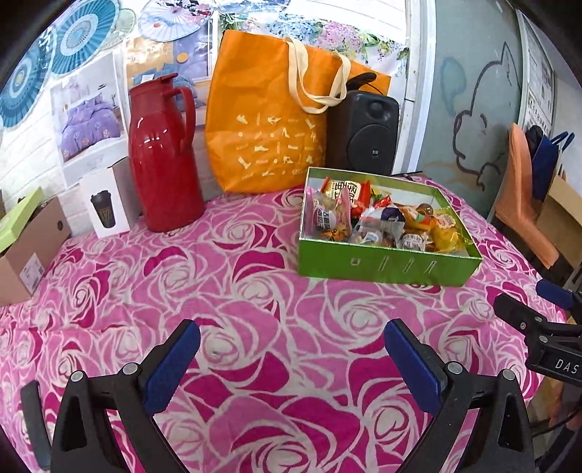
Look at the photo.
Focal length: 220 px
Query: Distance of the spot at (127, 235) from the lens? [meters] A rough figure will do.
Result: Somewhere near 0.36 meters.
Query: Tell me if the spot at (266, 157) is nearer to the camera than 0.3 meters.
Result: no
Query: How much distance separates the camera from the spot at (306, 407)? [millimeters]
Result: That's 176 millimeters.
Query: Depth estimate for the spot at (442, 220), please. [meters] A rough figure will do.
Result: Close to 0.30 meters.
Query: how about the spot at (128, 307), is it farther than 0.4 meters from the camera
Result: no
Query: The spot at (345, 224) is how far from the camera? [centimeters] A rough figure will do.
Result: Close to 30 centimeters.
